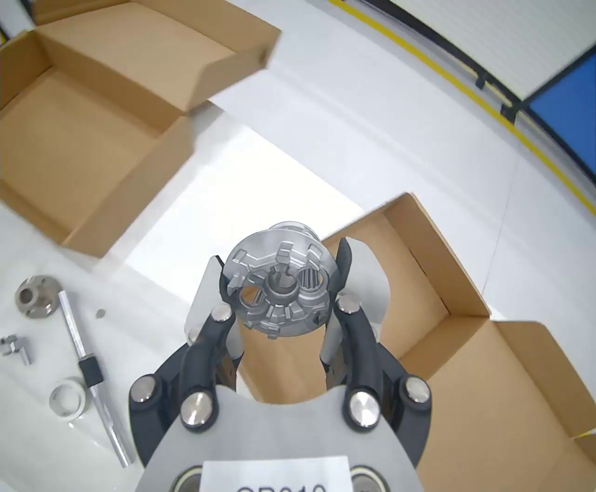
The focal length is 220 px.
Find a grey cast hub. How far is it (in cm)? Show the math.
Pixel: (280, 272)
Opposite edges: (261, 231), (304, 334)
Size in the image = sqrt((304 - 261)^2 + (334 - 231)^2) = 112 px
Physical size: about 5.4 cm
Distance = focal length * physical size / size in the image = 220 * 5.4 / 112 = 10.6 cm
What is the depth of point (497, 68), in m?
1.164
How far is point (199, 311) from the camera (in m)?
0.091
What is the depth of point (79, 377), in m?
0.252
